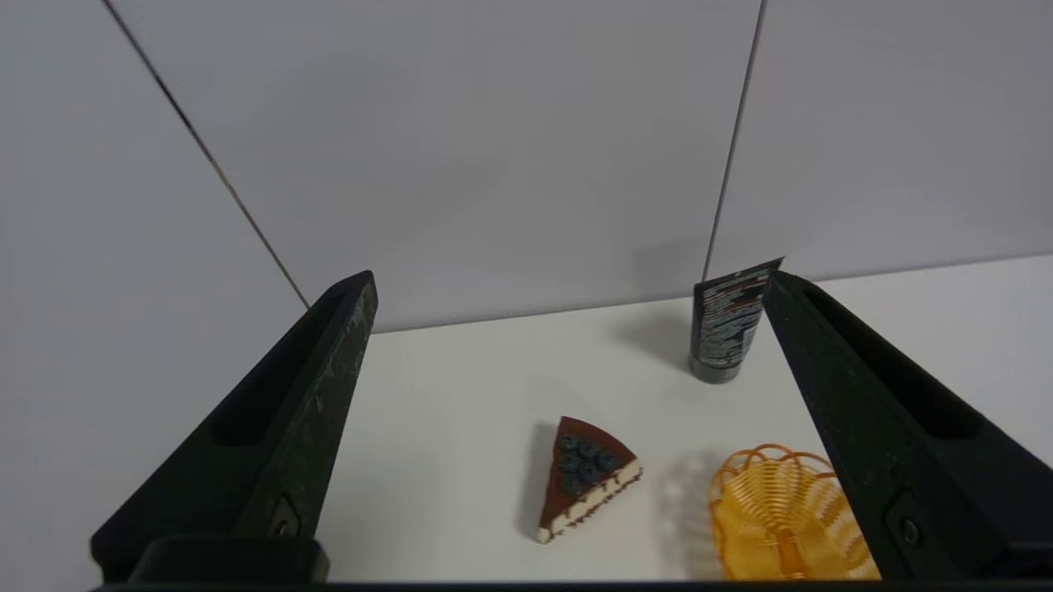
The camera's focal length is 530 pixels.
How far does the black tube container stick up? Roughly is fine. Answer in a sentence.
It stands 0.12 metres high.
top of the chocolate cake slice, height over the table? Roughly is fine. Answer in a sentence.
It reaches 0.05 metres.
